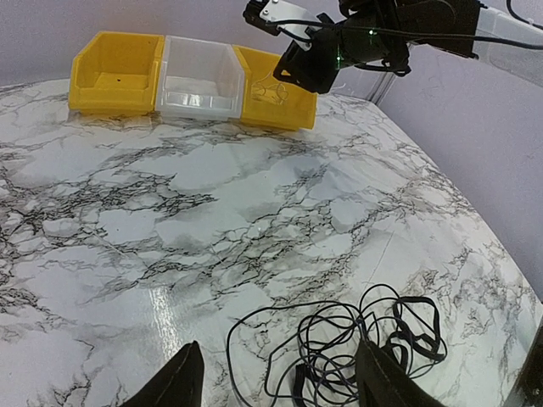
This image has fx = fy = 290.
[request] The spot at [283, 56] closer than the spot at [415, 320]?
[reply] No.
[request] Now find how far the spot at [237, 162] is from the spot at [234, 363]. (Unit: cm) Digits only.
[reply] 24.1
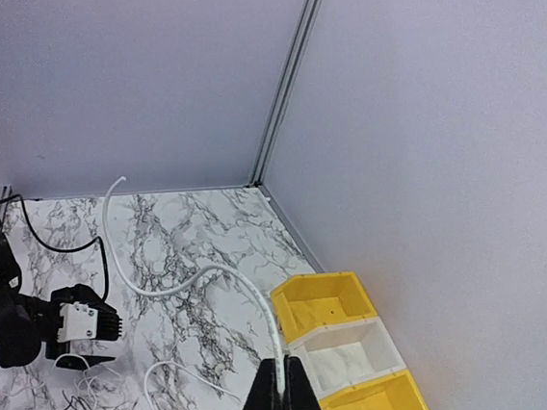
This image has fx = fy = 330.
[request] The spot at [343, 192] closer than the spot at [307, 344]?
[reply] No.
[request] Now find how far the spot at [539, 334] is from the spot at [214, 355]. (Unit: cm) Digits only.
[reply] 52.8
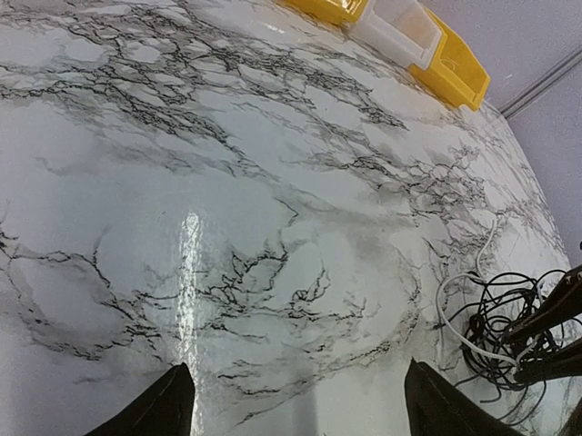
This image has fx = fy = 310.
[request] The spot at [250, 263] closer than the spot at [386, 256]?
[reply] Yes.
[request] Now find how far the spot at [353, 173] is from the spot at [386, 256]. (Unit: cm) Digits only.
[reply] 6.5
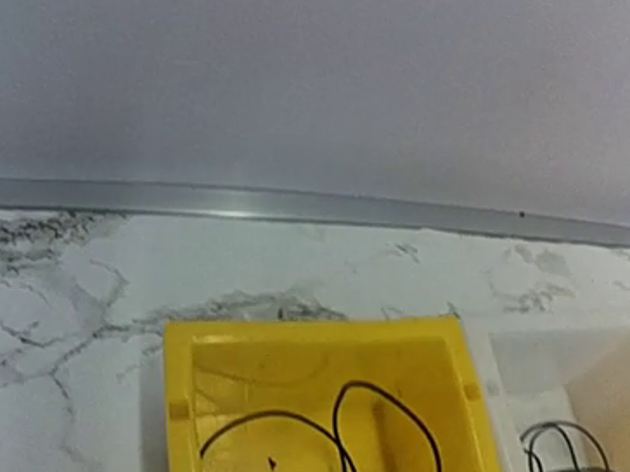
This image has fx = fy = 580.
[request] Now find how far the spot at [359, 293] is from the spot at [599, 412]. (Unit: cm) Digits only.
[reply] 15.6
